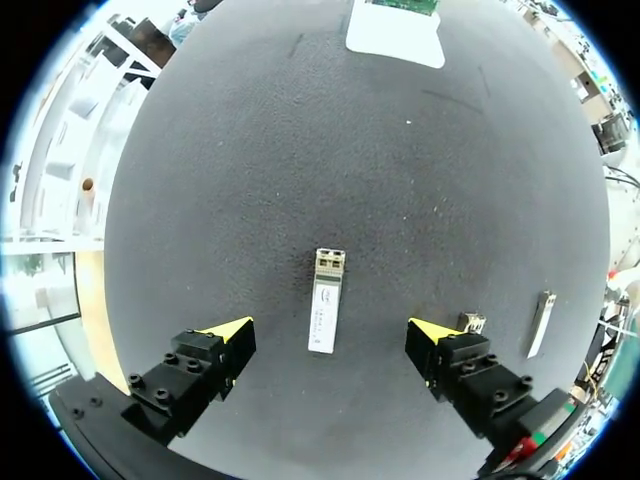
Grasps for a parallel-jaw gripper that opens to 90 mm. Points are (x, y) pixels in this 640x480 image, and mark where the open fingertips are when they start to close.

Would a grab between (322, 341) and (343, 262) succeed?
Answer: No

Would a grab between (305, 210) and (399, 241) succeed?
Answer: No

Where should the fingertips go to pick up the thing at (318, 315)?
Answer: [[292, 298], [359, 306]]

